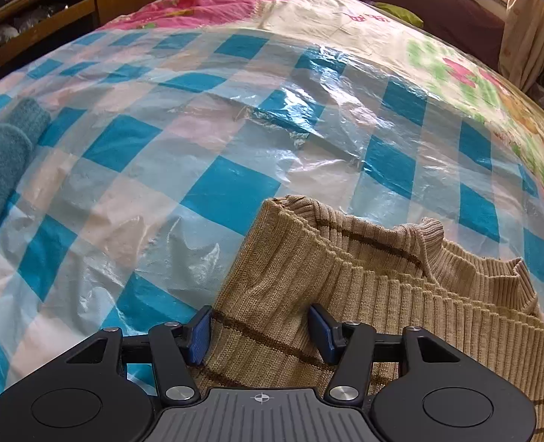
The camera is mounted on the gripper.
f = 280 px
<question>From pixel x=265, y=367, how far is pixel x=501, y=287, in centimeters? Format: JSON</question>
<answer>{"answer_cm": 20.7}</answer>
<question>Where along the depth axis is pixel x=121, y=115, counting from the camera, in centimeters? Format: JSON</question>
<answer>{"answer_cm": 22.5}</answer>
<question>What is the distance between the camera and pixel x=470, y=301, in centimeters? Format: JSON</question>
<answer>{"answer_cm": 17.6}</answer>
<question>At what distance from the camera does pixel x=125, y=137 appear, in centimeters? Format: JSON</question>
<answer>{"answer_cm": 21.1}</answer>
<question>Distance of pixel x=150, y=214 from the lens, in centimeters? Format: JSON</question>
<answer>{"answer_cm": 17.8}</answer>
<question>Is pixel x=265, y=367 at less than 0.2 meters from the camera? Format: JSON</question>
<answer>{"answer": true}</answer>
